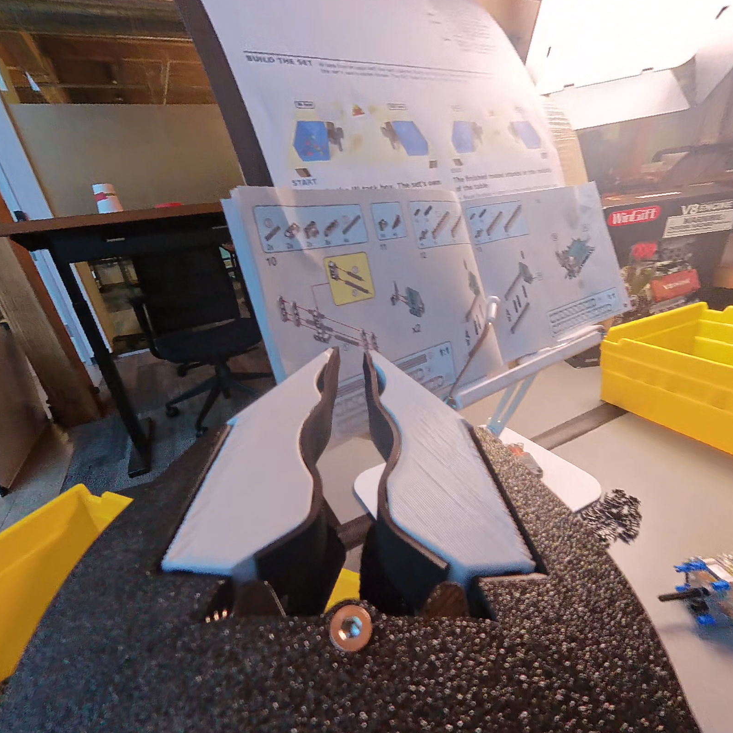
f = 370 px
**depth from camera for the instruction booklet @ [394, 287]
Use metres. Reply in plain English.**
Roughly 0.22m from the viewpoint.

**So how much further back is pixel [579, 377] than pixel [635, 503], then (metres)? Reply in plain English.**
About 0.26m further away.

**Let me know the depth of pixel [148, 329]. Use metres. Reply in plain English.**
Close to 1.83m.

